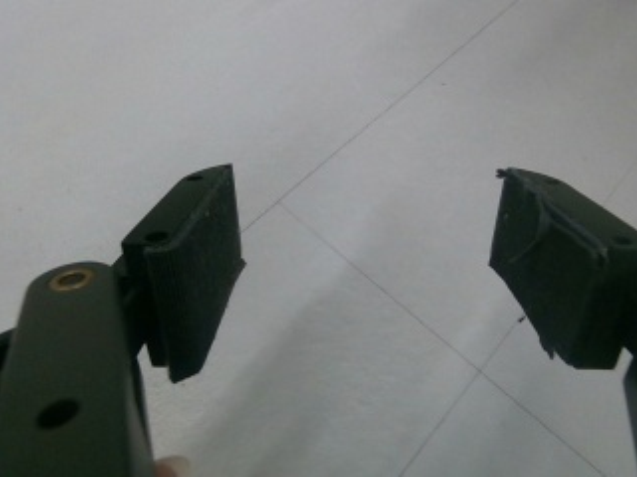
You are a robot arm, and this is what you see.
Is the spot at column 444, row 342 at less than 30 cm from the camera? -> yes
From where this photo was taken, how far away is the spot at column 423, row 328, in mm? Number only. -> 141
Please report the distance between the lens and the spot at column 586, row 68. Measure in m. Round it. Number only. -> 0.19
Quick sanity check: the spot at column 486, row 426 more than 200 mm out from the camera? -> no
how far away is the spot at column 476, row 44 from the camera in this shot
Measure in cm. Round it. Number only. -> 20
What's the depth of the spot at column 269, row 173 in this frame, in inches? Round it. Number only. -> 7
